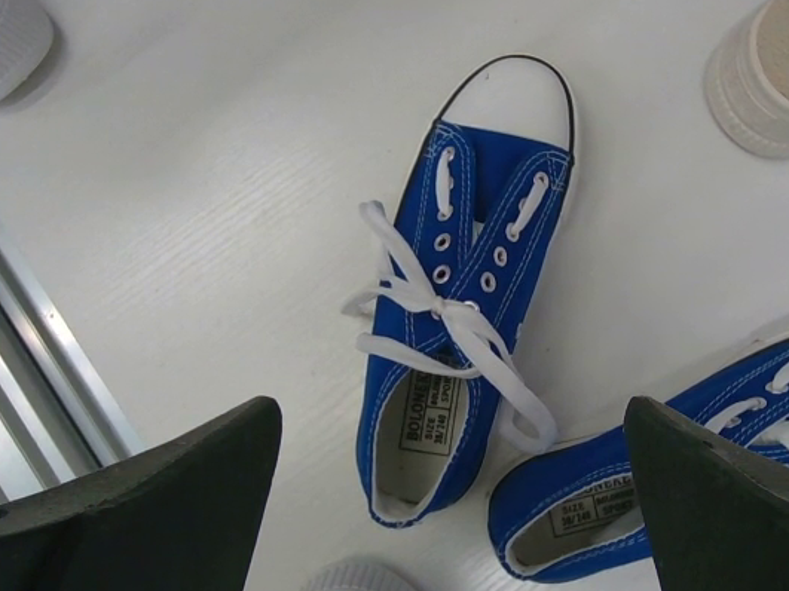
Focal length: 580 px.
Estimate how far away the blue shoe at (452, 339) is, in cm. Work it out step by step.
Physical size: about 22.2 cm
Opposite edges: (442, 508), (468, 77)
Apparent size = sqrt((468 - 442)^2 + (508 - 77)^2) = 432 px
Depth = focal length * physical size / apparent size = 580 * 22.2 / 432 = 29.8 cm
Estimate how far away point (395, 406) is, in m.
0.307
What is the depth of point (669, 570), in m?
0.121
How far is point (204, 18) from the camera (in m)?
0.360
